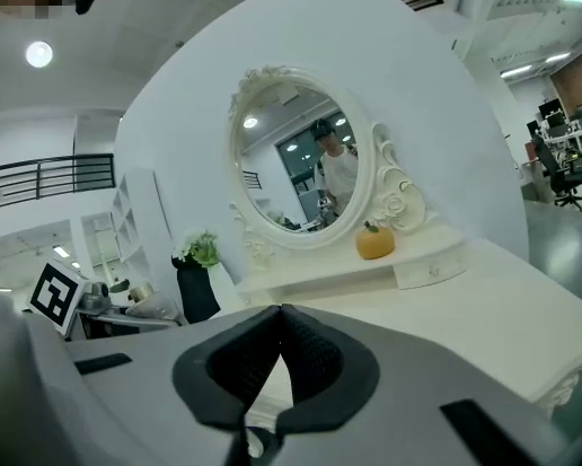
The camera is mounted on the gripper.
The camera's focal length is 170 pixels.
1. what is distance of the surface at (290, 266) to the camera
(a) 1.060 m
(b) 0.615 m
b
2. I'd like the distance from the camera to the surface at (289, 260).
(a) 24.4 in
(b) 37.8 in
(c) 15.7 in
a
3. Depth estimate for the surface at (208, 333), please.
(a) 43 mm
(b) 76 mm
b
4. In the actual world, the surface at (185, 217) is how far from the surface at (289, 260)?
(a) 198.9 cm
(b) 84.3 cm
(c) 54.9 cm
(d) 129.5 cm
b
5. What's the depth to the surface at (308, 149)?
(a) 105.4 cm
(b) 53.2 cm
b
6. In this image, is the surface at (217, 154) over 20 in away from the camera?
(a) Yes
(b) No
a
